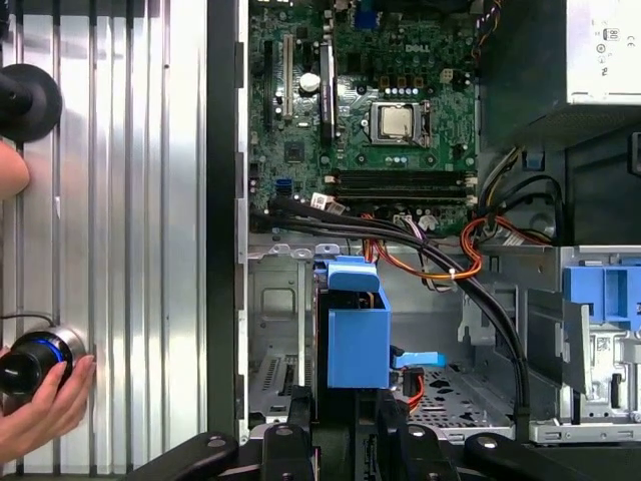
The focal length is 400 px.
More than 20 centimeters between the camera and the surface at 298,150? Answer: yes
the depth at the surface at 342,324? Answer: roughly 12.5 centimeters
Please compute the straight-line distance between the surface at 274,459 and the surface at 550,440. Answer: roughly 27.0 centimeters
